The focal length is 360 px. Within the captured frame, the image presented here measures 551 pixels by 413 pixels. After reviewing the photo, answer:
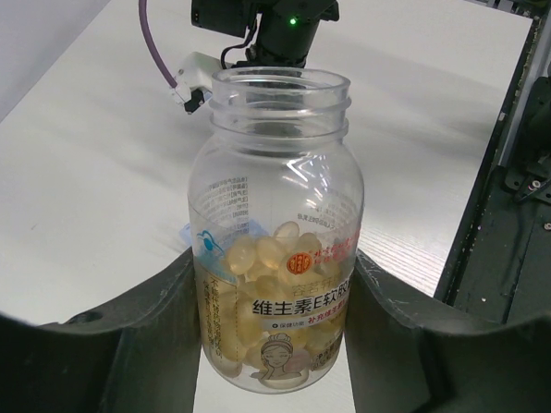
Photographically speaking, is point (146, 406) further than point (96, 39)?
No

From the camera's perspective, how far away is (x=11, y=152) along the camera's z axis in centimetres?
56.0

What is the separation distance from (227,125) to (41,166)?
57.7cm

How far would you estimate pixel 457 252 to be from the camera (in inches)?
17.86

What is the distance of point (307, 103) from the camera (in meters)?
0.08

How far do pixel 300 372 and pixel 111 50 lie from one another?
66.8 cm

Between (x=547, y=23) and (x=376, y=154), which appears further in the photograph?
(x=547, y=23)

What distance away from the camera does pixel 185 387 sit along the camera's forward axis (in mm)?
102

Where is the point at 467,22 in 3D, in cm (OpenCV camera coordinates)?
(31.8, -30.5, 58.7)

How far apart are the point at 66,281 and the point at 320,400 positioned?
35.8cm

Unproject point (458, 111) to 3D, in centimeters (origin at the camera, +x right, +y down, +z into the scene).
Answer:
(27.0, -14.1, 52.6)

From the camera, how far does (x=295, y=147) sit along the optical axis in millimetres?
86

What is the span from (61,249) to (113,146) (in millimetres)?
166

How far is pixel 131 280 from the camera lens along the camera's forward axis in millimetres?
473

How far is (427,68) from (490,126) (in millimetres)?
131

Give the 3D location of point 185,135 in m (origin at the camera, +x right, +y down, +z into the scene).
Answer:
(-0.136, -0.108, 0.549)

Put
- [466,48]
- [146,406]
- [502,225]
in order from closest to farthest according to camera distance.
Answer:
[146,406], [502,225], [466,48]

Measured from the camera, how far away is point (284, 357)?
109 millimetres

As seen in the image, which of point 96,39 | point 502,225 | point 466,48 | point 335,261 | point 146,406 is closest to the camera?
point 146,406

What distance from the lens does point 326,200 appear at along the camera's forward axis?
0.299 ft

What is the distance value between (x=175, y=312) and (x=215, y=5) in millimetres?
317

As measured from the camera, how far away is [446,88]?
21.37 inches

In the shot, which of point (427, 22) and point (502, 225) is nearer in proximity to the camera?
point (502, 225)
